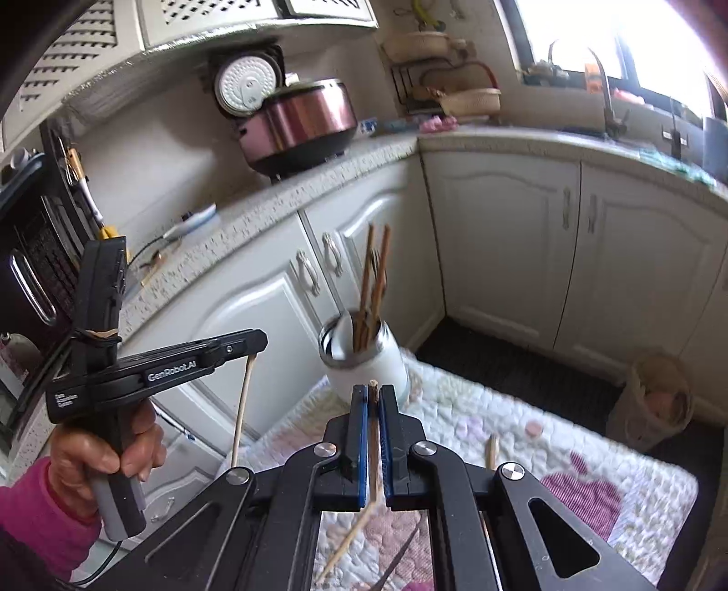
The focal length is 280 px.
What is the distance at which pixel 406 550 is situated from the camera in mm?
231

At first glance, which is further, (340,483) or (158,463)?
(158,463)

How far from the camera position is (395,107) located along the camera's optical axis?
0.92 meters

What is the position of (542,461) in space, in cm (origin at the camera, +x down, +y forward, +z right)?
(16.5, 25.6, 21.0)

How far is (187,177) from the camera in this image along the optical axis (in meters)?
0.65

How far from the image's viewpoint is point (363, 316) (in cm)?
34.9

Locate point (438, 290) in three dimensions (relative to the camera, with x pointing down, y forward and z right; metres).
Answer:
(-0.121, 1.026, 0.271)

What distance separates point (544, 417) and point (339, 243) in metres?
0.52

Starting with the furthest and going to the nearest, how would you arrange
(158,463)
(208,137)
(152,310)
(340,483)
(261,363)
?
(208,137) > (261,363) > (152,310) > (158,463) > (340,483)

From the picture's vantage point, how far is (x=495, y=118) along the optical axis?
80.5 centimetres

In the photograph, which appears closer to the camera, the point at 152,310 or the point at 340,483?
the point at 340,483

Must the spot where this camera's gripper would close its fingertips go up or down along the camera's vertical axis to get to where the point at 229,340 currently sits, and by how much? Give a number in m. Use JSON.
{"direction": "up", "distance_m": 0.023}

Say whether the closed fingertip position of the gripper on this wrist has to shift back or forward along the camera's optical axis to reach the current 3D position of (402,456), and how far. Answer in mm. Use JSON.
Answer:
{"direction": "back", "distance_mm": 52}

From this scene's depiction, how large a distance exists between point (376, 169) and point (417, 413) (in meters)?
0.55

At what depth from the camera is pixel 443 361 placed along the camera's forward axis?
101.1 centimetres

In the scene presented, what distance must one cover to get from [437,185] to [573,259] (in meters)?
0.45

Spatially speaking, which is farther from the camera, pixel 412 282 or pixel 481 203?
pixel 412 282

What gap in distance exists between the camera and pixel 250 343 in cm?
20.8

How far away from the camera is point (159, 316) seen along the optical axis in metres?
0.36

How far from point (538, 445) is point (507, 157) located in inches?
25.11

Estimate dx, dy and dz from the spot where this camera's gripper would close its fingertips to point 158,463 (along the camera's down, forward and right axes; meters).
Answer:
(0.077, 0.029, -0.168)

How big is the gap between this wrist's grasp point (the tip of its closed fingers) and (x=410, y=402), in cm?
27.0

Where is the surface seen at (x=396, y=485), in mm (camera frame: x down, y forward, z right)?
(46, 69, 8)

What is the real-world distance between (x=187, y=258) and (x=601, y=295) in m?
0.96

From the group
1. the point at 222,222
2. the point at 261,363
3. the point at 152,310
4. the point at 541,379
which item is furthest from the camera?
the point at 541,379

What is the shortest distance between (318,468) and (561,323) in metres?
0.93

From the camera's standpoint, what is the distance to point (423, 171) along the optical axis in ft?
2.42
